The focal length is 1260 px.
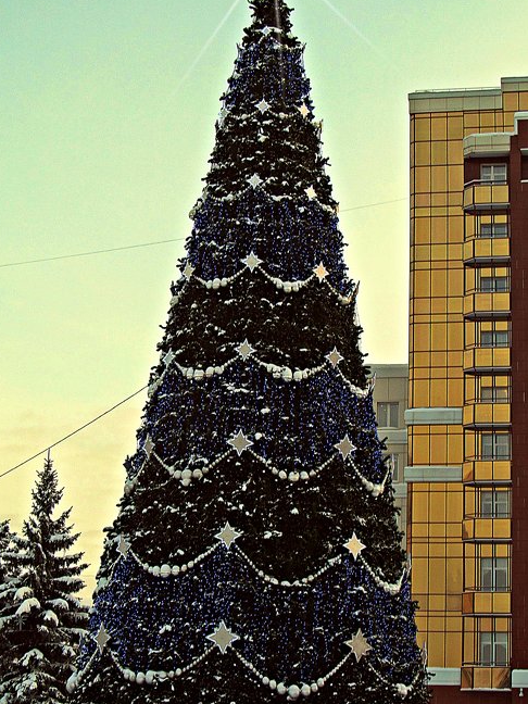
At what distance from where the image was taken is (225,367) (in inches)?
769

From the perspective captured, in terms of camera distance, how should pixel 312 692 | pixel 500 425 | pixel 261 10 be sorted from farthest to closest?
1. pixel 500 425
2. pixel 261 10
3. pixel 312 692

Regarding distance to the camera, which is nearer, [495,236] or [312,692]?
[312,692]

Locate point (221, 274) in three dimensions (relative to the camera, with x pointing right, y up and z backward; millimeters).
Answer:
(-689, 1247, -20253)

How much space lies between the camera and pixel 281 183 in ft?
67.9

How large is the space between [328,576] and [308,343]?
369cm

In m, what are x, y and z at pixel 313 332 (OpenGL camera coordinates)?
(0.78, 0.30, -19.91)

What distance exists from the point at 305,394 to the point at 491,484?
36.9 metres

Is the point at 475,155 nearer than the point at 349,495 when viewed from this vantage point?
No

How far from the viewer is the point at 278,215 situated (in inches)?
808

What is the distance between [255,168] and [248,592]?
23.0 ft

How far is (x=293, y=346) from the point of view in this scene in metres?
19.7

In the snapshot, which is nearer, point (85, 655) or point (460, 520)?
point (85, 655)

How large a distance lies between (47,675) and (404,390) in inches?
1331

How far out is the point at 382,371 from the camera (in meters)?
68.8

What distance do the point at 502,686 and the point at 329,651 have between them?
37.1m

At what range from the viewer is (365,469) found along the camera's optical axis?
19772 millimetres

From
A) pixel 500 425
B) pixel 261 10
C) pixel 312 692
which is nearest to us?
pixel 312 692

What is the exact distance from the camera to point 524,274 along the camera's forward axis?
5383cm

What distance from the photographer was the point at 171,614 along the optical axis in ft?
60.9

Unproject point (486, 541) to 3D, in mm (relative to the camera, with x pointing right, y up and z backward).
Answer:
(9668, -8250, -54824)

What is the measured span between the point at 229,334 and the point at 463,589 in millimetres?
38531

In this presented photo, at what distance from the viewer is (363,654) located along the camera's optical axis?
1825 cm
